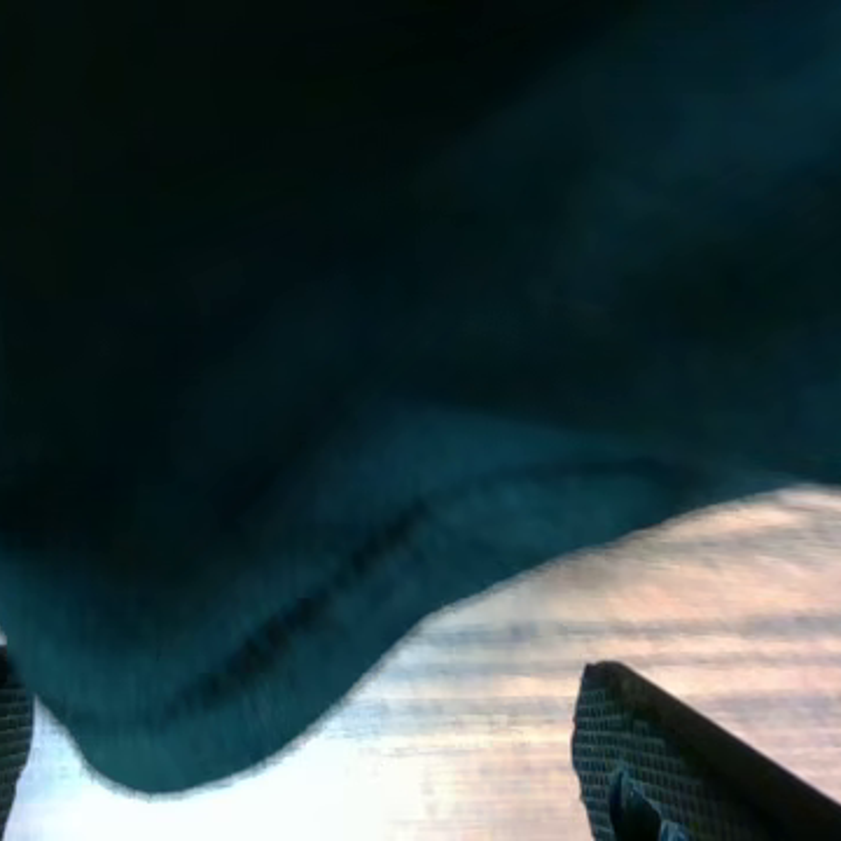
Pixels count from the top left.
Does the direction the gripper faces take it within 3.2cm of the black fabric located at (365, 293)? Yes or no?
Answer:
no
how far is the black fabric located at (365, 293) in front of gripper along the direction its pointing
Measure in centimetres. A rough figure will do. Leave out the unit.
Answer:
1
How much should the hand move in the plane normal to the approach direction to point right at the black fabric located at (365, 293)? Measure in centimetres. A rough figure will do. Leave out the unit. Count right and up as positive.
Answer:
[1, 5]
